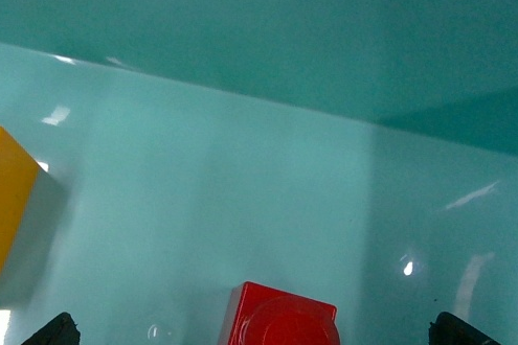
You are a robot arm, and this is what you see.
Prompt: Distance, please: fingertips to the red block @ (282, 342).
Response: About 17 millimetres

